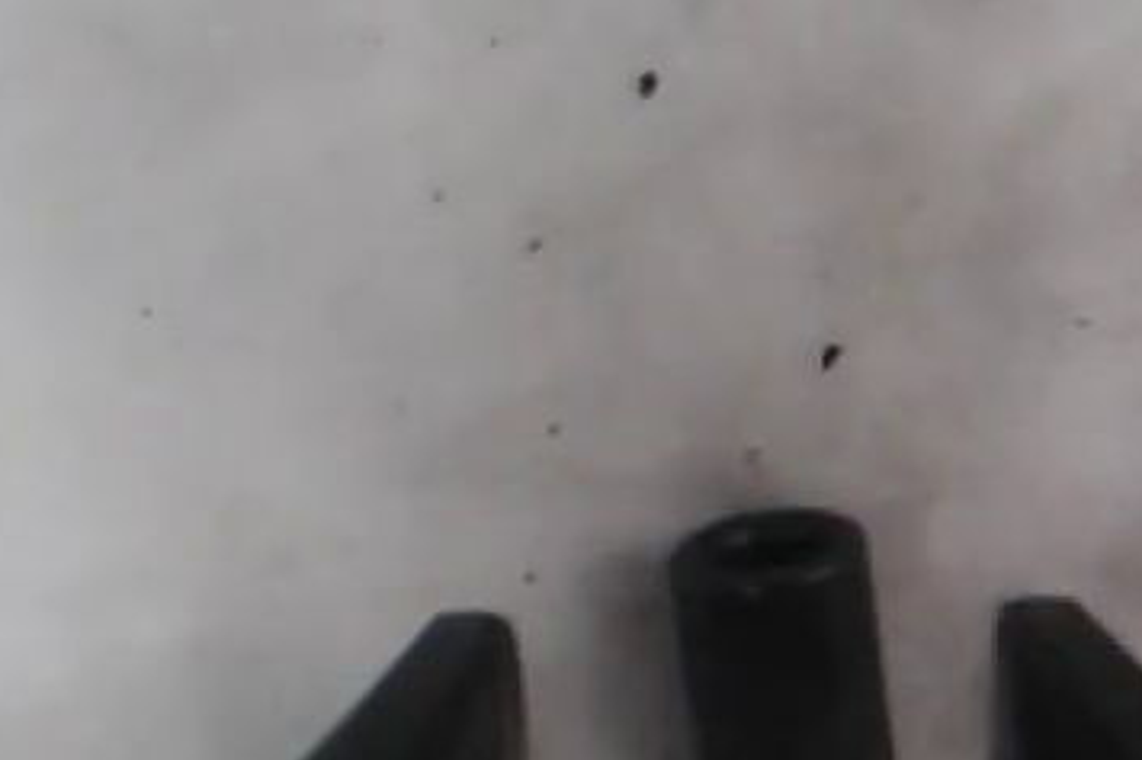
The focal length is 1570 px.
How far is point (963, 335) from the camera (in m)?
0.148
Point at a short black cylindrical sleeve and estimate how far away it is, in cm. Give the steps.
Pixel: (787, 723)
Edge pixels: (693, 743), (890, 715)
Apparent span = √((890 - 693)² + (743 - 715)²) = 199 px
True span ≈ 1.7 cm
Depth = focal length · true span / apparent span = 1570 · 1.7 / 199 = 13.4 cm
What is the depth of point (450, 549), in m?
0.143
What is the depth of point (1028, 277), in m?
0.149
